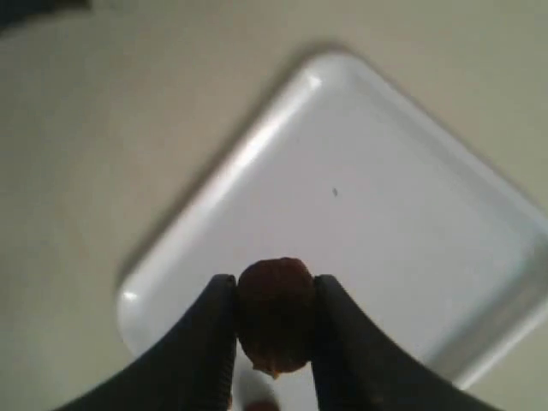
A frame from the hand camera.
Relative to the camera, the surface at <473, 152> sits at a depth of 24.8 centimeters.
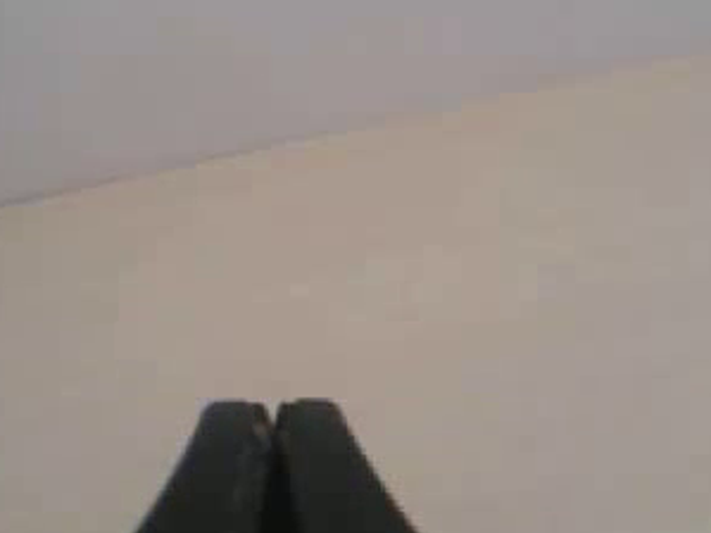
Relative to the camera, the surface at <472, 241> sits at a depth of 56.3 centimeters.
